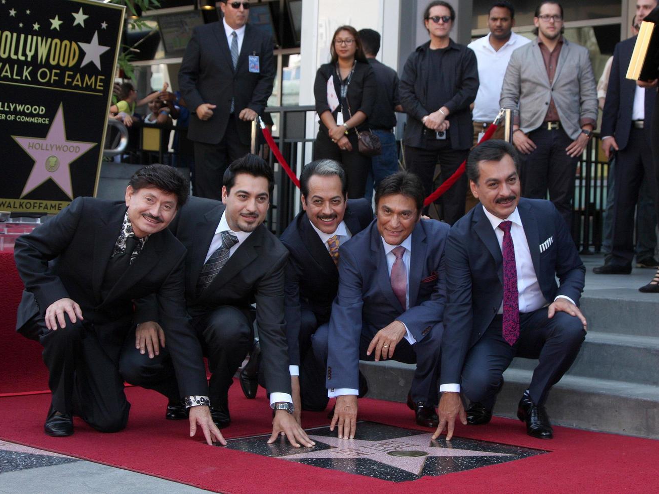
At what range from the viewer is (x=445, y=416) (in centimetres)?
376

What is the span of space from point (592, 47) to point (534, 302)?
755cm

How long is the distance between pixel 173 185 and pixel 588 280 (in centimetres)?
326

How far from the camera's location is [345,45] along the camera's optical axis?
633 cm

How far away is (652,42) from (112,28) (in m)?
3.08

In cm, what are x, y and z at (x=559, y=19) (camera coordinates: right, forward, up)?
(156, 626, 155)

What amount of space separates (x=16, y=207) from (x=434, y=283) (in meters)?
2.51

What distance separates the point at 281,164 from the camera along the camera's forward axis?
694 centimetres

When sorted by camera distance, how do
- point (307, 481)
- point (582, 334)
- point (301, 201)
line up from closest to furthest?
point (307, 481) < point (582, 334) < point (301, 201)

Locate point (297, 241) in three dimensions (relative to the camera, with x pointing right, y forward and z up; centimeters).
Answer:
(-15, 438, 3)

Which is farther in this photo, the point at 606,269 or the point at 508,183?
the point at 606,269

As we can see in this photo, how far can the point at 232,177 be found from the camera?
4082 mm

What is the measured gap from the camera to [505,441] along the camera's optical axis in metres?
3.78

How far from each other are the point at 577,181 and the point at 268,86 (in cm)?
419

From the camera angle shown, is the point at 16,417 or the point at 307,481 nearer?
the point at 307,481

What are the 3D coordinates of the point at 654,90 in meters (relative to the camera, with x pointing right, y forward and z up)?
(2.10, 5.96, 1.01)

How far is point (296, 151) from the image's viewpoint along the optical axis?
8.03m

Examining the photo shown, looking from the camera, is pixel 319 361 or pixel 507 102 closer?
pixel 319 361

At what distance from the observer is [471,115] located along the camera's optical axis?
6472mm

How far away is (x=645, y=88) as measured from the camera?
19.8ft

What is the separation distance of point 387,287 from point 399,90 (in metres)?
2.64

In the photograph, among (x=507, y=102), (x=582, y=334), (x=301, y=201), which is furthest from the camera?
(x=507, y=102)

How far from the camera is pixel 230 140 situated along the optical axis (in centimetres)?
657
